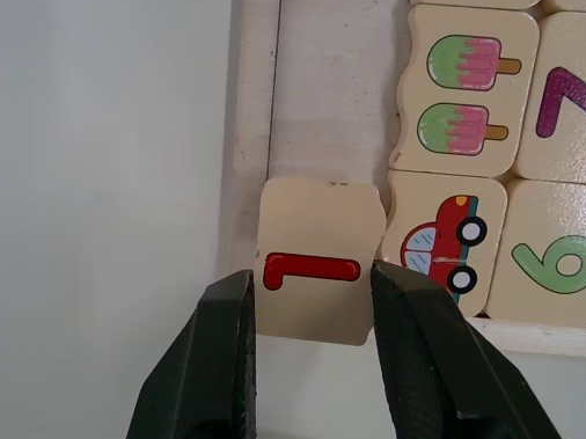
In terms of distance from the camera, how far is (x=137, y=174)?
10.8cm

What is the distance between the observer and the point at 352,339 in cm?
9.9

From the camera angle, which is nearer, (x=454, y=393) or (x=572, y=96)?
(x=454, y=393)

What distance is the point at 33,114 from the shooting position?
10.4 centimetres

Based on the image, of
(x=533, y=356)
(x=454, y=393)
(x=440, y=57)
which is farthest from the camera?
(x=533, y=356)

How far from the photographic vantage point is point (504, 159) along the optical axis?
0.346 ft

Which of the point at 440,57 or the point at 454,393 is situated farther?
the point at 440,57

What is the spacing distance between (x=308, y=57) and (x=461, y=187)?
0.149ft

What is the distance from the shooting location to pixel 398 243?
109 mm

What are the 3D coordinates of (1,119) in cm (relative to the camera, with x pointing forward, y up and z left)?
(10.4, 2.4, 6.9)

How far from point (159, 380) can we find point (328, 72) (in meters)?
0.073

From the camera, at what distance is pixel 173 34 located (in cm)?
10.2

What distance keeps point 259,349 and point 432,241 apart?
0.052 metres

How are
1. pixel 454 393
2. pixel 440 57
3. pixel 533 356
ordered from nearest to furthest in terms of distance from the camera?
1. pixel 454 393
2. pixel 440 57
3. pixel 533 356

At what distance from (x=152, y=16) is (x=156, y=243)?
0.053 metres

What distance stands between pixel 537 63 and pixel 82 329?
0.414 ft

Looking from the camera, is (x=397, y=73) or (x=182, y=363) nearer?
(x=182, y=363)

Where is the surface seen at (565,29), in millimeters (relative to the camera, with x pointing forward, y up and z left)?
(100, 40, -58)

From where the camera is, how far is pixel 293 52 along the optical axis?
0.334 ft

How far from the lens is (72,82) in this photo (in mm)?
103

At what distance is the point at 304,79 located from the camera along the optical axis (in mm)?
103

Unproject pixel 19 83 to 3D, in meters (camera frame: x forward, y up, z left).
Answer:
(0.103, 0.032, 0.064)

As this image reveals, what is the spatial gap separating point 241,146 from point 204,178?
0.039 feet
